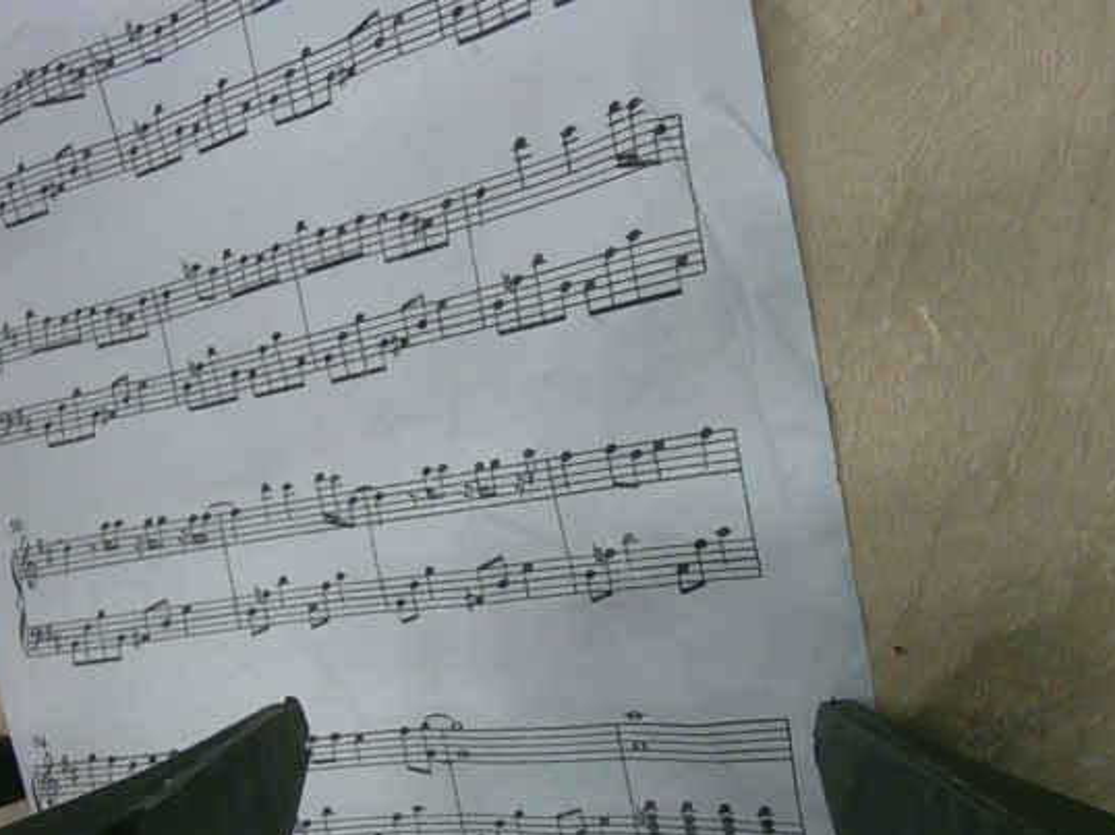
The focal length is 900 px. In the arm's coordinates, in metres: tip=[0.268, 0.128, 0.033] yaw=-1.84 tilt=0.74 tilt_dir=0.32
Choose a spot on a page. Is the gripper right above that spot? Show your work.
Page: pixel (365, 415)
Going straight down, the gripper lands at: (618, 687)
Offset right in the picture ≈ -0.054 m
Offset up in the picture ≈ 0.049 m
Picture right, in the arm's axes = (cos(yaw), sin(yaw)) = (cos(-1.84), sin(-1.84)) = (-0.266, -0.964)
Picture up, in the arm's axes = (-sin(yaw), cos(yaw)) = (0.964, -0.266)
Move = offset right × picture right + offset up × picture up = -0.054 × (-0.266, -0.964) + 0.049 × (0.964, -0.266) = (0.062, 0.039) m
Target = tip + move = (0.268, 0.128) + (0.062, 0.039) = (0.330, 0.167) m
Length of the move = √(0.062² + 0.039²) = 0.073 m
Lined up (within 0.02 m)? 0.073 ≥ 0.02, so no
